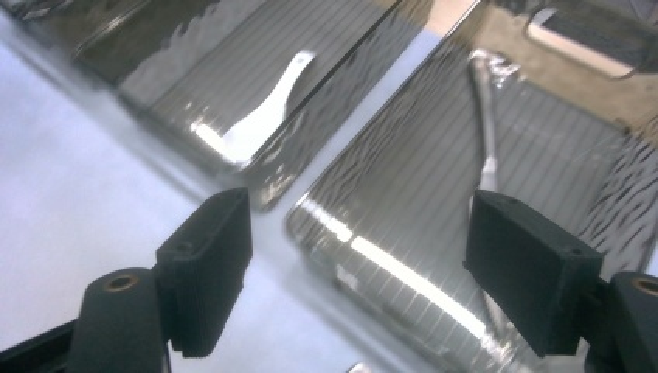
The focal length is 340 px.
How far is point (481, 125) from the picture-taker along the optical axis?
283mm

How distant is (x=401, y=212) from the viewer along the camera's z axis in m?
0.254

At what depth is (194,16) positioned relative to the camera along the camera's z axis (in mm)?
285

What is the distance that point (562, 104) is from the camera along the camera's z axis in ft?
0.950

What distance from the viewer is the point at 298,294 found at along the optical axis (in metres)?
0.233

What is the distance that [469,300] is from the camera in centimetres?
22.8

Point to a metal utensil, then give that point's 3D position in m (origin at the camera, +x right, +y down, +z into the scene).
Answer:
(489, 131), at (0.132, -0.045, 0.276)

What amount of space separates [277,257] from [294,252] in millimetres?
13

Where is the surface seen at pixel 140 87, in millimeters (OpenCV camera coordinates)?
(-156, -82, 279)

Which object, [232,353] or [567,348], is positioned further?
[232,353]

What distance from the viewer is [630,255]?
6.83 inches

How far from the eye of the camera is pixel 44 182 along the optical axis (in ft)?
0.890

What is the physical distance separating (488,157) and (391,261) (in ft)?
0.377

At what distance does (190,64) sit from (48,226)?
0.175 m

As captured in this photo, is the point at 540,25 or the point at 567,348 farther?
the point at 540,25

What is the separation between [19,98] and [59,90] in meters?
0.035

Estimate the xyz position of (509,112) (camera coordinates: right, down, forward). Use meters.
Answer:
(0.155, -0.063, 0.288)

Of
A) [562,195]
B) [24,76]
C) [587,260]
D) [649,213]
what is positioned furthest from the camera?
[24,76]
